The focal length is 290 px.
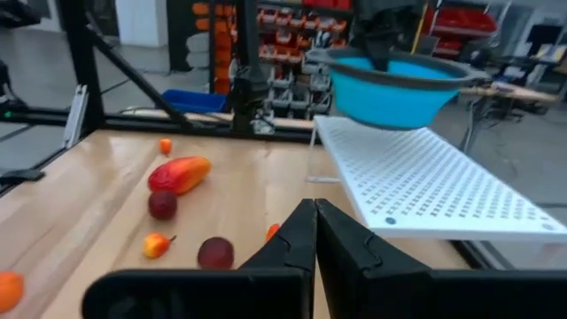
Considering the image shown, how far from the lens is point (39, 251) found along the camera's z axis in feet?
1.21

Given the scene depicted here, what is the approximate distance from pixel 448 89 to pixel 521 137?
4632 millimetres

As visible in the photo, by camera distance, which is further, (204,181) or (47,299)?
(204,181)

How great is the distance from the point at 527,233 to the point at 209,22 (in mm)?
2652

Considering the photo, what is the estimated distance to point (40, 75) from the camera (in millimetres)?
3441

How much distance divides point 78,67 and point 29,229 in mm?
405

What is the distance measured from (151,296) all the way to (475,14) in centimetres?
558.8

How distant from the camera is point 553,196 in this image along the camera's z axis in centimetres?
248.7

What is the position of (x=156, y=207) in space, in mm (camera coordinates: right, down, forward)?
(-192, 69, 428)

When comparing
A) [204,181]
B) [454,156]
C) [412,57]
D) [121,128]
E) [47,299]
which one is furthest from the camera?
[121,128]

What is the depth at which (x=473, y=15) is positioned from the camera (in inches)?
168.20

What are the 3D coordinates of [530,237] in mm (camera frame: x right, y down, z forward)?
(249, 77, 287)

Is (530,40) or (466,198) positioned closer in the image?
(466,198)

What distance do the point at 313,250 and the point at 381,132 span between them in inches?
18.74

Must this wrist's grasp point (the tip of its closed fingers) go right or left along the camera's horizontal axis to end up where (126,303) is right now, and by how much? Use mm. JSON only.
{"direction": "left", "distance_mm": 31}

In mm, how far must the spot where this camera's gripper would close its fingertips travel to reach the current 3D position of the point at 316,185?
483

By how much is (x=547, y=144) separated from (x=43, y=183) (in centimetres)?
500.3

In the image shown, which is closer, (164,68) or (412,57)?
(412,57)

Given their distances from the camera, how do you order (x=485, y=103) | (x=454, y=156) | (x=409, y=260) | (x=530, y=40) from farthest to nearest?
1. (x=530, y=40)
2. (x=485, y=103)
3. (x=454, y=156)
4. (x=409, y=260)

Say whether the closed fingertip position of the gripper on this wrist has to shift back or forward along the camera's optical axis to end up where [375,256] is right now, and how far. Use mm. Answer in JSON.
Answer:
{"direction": "back", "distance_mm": 47}

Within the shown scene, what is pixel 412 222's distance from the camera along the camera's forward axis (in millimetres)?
278

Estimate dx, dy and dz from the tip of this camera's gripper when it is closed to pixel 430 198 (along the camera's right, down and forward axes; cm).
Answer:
(15.4, 2.4, 21.3)

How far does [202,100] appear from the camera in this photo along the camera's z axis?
2.46m

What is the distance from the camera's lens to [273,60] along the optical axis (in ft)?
7.34

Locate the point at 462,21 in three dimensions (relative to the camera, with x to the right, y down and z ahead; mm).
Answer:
(2655, -2094, 4251)

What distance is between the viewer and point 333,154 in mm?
403

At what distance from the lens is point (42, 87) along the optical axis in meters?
3.12
